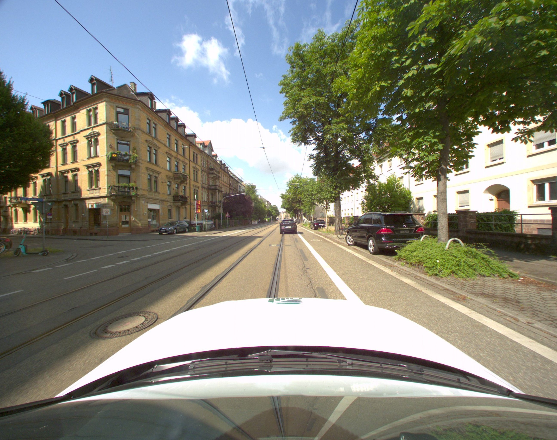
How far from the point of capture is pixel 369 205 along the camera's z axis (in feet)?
82.0

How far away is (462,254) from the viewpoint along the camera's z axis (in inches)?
217

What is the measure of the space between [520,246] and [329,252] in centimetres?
685

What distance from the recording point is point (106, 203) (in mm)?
22989

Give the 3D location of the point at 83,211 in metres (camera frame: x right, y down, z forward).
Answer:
(-23.76, -0.88, 24.83)

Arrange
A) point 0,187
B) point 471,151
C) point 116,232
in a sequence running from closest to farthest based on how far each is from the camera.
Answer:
point 471,151
point 0,187
point 116,232

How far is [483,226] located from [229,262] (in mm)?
13176

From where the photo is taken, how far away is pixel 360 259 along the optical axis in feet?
25.5

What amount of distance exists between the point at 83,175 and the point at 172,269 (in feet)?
92.0

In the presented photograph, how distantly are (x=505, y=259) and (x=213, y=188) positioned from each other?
4730cm

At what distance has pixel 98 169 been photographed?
77.1 ft

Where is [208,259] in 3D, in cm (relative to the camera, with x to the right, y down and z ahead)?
(-280, 155, 795)

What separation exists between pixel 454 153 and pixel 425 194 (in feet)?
57.7

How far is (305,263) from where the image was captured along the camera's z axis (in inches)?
278

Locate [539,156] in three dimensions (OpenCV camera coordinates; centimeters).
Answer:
(1477, -352, 1199)

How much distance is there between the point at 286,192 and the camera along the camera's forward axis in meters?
63.7

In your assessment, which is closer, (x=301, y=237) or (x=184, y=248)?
(x=184, y=248)

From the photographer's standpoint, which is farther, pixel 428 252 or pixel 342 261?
pixel 342 261

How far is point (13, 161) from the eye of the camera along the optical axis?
31.9 feet

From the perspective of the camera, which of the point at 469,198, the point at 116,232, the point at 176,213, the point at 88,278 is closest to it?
the point at 88,278

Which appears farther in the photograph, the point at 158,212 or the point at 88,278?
the point at 158,212

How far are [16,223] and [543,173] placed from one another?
60.0 m

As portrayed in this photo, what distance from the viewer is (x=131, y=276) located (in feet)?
19.0
